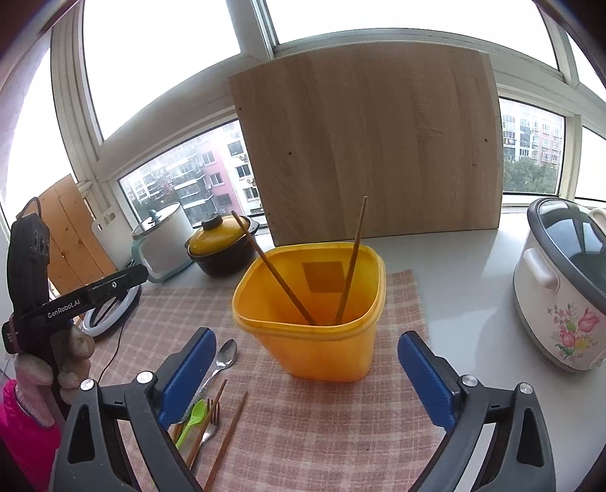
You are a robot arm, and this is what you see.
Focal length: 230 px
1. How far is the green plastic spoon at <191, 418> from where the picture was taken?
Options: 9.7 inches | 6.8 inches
9.7 inches
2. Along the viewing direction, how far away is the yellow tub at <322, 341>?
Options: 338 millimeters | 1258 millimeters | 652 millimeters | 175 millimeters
175 millimeters
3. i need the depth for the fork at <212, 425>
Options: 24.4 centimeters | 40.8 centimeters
24.4 centimeters
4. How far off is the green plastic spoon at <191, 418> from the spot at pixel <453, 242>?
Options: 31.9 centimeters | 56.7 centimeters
56.7 centimeters
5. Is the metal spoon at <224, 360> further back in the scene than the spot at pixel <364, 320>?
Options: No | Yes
Yes
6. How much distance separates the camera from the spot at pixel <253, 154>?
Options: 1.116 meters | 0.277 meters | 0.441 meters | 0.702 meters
0.441 meters
